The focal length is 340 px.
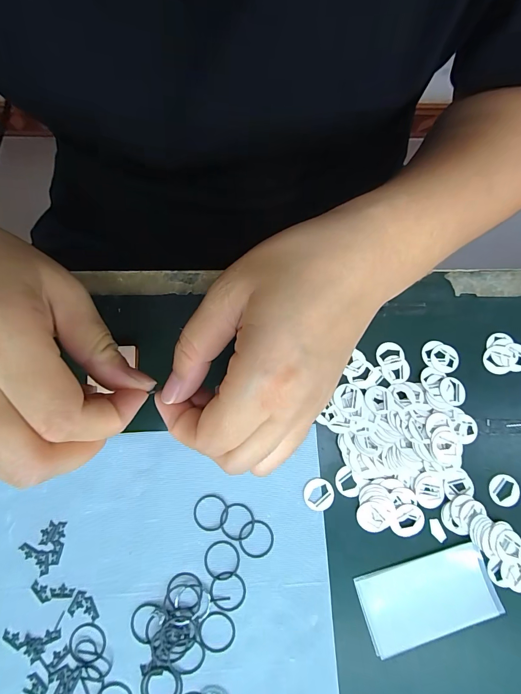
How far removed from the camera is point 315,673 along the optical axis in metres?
0.191

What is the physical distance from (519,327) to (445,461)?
10.4 cm

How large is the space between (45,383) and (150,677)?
0.184 m

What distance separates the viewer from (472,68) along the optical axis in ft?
0.626

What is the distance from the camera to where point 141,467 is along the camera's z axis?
0.677 ft

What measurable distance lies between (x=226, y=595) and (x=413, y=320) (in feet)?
0.670

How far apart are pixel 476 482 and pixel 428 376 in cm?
6.9

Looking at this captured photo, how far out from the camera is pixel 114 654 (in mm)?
192

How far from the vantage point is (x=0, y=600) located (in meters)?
0.195

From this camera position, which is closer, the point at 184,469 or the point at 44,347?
the point at 44,347

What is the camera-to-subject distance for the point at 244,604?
197 millimetres

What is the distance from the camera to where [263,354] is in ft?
0.418

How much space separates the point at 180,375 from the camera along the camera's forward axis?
15.7 cm

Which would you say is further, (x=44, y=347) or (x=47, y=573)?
(x=47, y=573)

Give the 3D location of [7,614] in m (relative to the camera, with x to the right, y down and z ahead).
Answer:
(-0.144, 0.152, 0.194)

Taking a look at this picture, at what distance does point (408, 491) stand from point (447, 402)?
0.196ft

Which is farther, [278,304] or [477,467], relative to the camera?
[477,467]

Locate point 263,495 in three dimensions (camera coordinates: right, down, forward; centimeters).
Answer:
(0.2, 9.0, 20.6)

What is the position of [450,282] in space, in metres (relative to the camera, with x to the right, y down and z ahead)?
(0.129, -0.044, 0.231)

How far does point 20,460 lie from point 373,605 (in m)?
0.200

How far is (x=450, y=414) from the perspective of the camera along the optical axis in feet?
0.693
